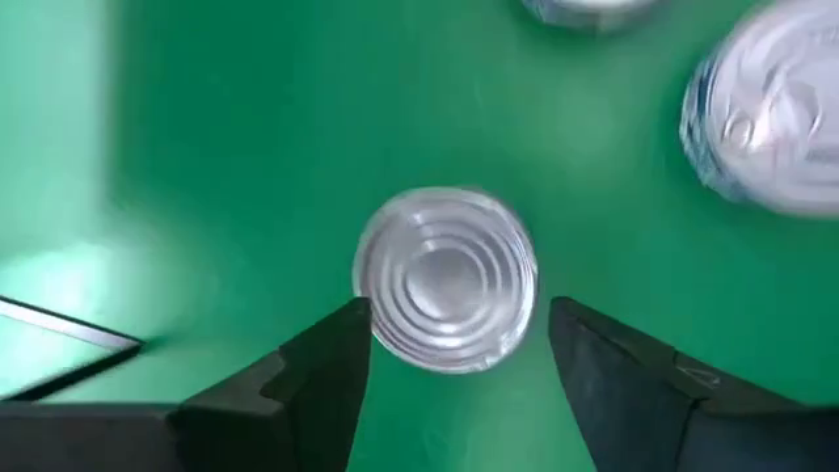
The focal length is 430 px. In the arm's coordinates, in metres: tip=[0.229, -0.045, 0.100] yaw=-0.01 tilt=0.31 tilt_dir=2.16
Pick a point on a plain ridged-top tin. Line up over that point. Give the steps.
Plain ridged-top tin: pixel (446, 278)
Going straight down, the gripper lands at: (479, 268)
Offset right in the image ≈ -0.015 m
Offset up in the image ≈ -0.005 m
Image right, in the arm's axes = (cos(yaw), sin(yaw)) = (cos(-0.01), sin(-0.01)) = (1.000, -0.010)
Image up, in the arm's axes = (-sin(yaw), cos(yaw)) = (0.010, 1.000)
Move = offset right · image right + offset up · image up = -0.015 · (1.000, -0.010) + (-0.005) · (0.010, 1.000) = (-0.015, -0.005) m
Goal = tip + move = (0.229, -0.045) + (-0.015, -0.005) = (0.214, -0.050) m
Distance to move = √((-0.015)² + (-0.005)²) = 0.016 m
Lined up before moving (within 0.02 m)? 0.016 < 0.02, so yes
